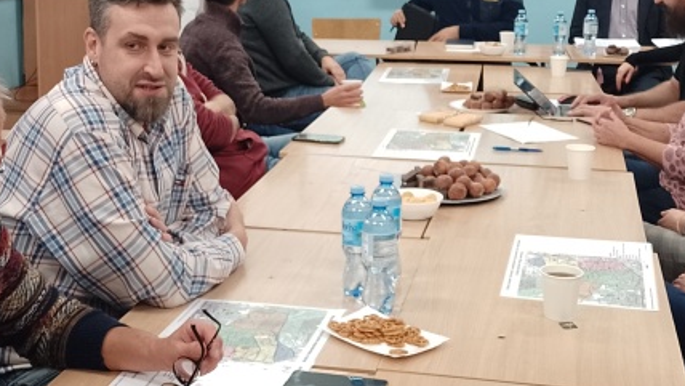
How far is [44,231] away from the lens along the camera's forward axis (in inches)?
105

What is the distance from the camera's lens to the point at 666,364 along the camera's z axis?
2266mm

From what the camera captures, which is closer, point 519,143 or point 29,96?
point 519,143

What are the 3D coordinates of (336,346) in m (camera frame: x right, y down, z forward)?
(-0.01, 0.30, 2.35)

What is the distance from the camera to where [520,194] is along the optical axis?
11.9 ft

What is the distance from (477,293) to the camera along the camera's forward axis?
2691 millimetres

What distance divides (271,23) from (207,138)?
1841mm

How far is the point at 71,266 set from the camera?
105 inches

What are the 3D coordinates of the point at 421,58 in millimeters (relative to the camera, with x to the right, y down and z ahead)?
(432, -732, 6655)

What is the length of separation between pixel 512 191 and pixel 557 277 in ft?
3.99

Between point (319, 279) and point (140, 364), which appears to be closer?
point (140, 364)

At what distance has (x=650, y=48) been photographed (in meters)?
6.21

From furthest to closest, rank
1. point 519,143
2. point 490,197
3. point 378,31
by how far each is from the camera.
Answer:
point 378,31
point 519,143
point 490,197

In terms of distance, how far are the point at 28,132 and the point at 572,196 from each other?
1.65 metres

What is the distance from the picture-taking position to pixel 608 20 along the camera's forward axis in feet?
25.1

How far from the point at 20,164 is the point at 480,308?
1.07 meters

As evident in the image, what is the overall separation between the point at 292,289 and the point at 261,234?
1.59 ft

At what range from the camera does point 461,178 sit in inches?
139

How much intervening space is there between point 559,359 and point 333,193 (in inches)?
56.6

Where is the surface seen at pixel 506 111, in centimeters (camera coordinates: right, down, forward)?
(68, -34, 510)

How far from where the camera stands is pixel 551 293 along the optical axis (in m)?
2.48

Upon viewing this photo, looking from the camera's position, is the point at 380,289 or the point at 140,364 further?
the point at 380,289

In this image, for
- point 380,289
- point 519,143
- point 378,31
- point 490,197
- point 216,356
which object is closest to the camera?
point 216,356
